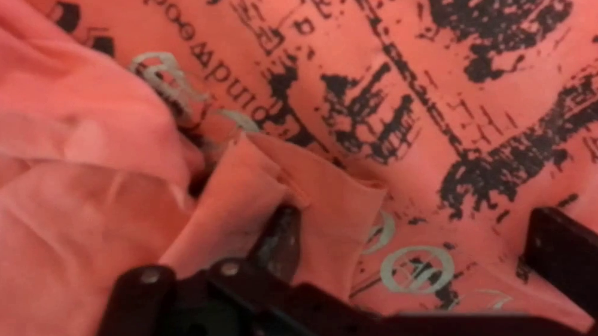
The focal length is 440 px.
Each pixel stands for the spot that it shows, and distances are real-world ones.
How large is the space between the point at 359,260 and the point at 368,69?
6.6 centimetres

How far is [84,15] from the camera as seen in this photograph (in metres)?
0.132

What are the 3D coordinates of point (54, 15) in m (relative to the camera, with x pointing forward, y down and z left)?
(0.133, -0.045, 0.072)

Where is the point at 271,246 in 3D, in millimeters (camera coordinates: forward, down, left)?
(125, 22, 8)

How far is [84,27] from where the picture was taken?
0.133 m

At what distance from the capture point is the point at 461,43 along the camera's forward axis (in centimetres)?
12.6

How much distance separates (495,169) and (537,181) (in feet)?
0.049

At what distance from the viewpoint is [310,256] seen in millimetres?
147

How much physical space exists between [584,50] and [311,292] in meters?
0.106

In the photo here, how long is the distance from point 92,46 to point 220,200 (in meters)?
0.061

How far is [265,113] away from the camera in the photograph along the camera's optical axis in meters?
0.138

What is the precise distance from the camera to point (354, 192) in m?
0.138

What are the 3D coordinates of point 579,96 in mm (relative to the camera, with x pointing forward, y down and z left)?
(129, -22, -85)

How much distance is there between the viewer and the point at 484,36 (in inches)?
4.90

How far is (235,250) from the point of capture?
5.46 inches

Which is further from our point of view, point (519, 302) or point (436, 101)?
point (519, 302)

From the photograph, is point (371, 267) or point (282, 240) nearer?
point (282, 240)

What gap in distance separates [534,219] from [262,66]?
0.105m

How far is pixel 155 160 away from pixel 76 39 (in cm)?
4.4

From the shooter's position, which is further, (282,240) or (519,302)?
(519,302)

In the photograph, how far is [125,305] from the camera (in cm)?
10.0
